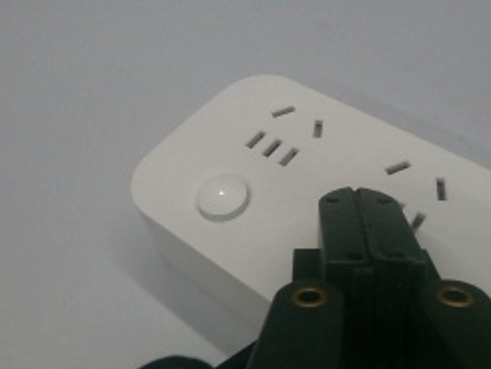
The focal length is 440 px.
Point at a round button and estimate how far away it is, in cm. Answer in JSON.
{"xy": [223, 197], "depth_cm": 12.2}
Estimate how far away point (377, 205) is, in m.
0.093
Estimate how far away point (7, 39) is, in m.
0.225
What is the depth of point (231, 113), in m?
0.144
